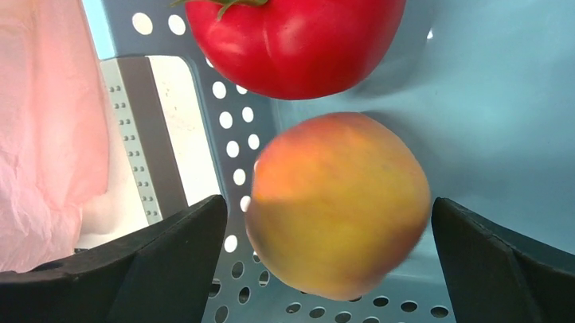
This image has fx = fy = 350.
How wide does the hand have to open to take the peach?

72 millimetres

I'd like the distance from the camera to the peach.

120 millimetres

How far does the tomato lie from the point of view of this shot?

112 millimetres

